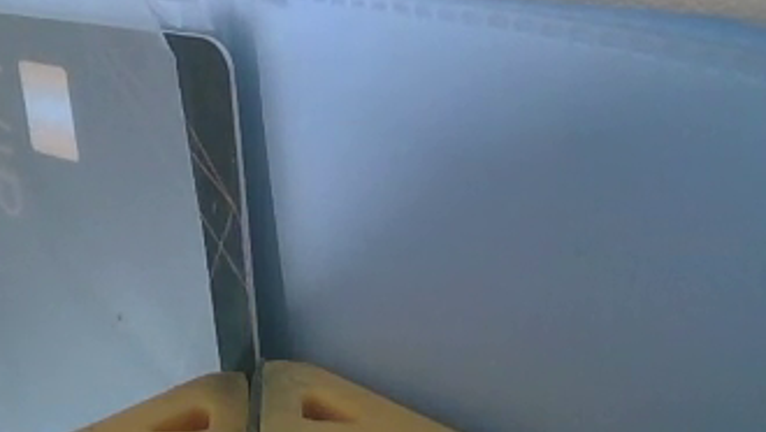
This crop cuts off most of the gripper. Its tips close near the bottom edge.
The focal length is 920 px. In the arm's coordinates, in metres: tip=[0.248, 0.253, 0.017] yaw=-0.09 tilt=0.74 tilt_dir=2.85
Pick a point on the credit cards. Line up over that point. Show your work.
Credit cards: pixel (63, 228)
Where the gripper would land: (309, 377)
Offset right in the picture ≈ -0.031 m
Offset up in the picture ≈ 0.009 m
Picture right, in the arm's axes = (cos(yaw), sin(yaw)) = (cos(-0.09), sin(-0.09)) = (0.996, -0.090)
Picture up, in the arm's axes = (-sin(yaw), cos(yaw)) = (0.090, 0.996)
Move = offset right × picture right + offset up × picture up = -0.031 × (0.996, -0.090) + 0.009 × (0.090, 0.996) = (-0.030, 0.012) m
New position = tip + move = (0.248, 0.253) + (-0.030, 0.012) = (0.218, 0.265) m
Distance to move = √((-0.030)² + 0.012²) = 0.032 m
Lined up already (within 0.02 m)? 0.032 ≥ 0.02, so no
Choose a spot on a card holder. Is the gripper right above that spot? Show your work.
Card holder: pixel (586, 228)
Where the gripper would land: (309, 377)
Offset right in the picture ≈ 0.030 m
Offset up in the picture ≈ 0.031 m
Picture right, in the arm's axes = (cos(yaw), sin(yaw)) = (cos(-0.09), sin(-0.09)) = (0.996, -0.090)
Picture up, in the arm's axes = (-sin(yaw), cos(yaw)) = (0.090, 0.996)
Move = offset right × picture right + offset up × picture up = 0.030 × (0.996, -0.090) + 0.031 × (0.090, 0.996) = (0.033, 0.028) m
New position = tip + move = (0.248, 0.253) + (0.033, 0.028) = (0.281, 0.281) m
Distance to move = √(0.033² + 0.028²) = 0.043 m
Lined up (within 0.02 m)? 0.043 ≥ 0.02, so no
